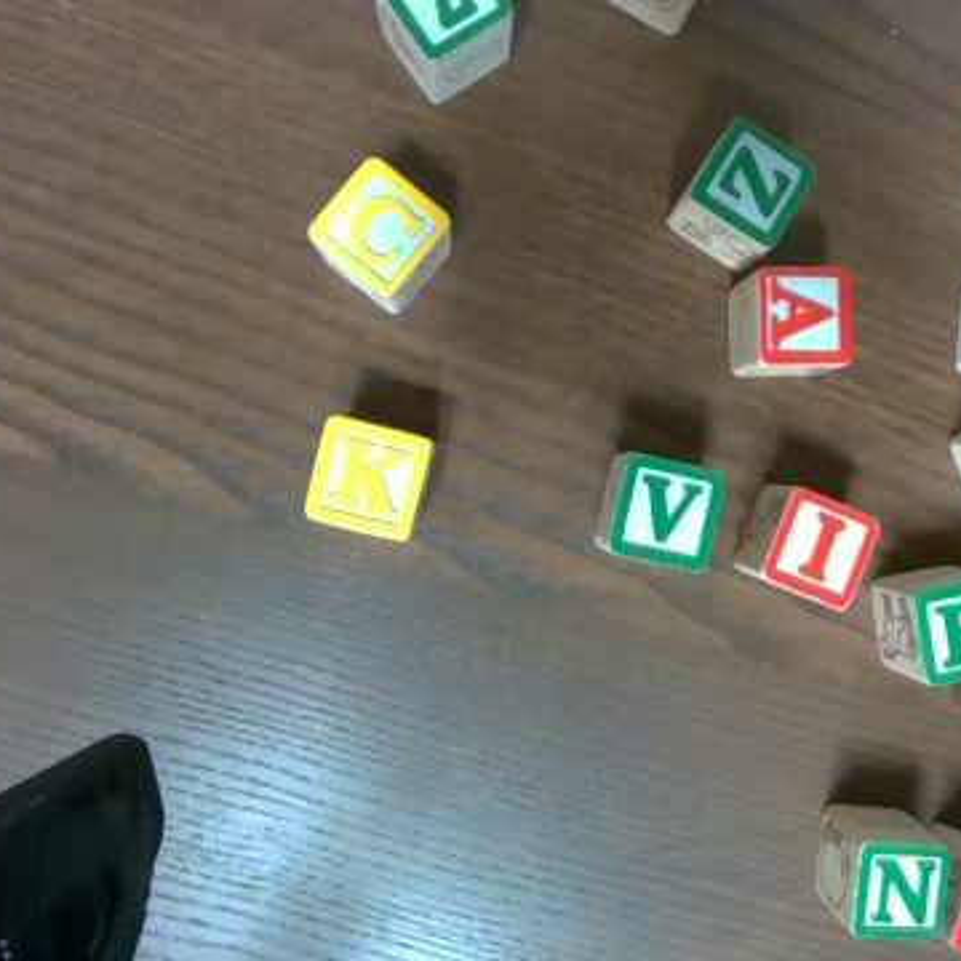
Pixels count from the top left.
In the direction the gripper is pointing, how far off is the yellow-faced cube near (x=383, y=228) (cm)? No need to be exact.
18 centimeters.
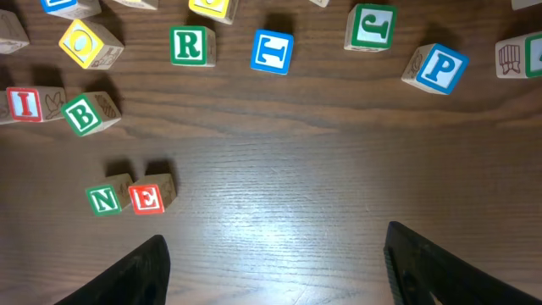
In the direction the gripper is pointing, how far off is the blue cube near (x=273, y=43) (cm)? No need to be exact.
16 centimeters.
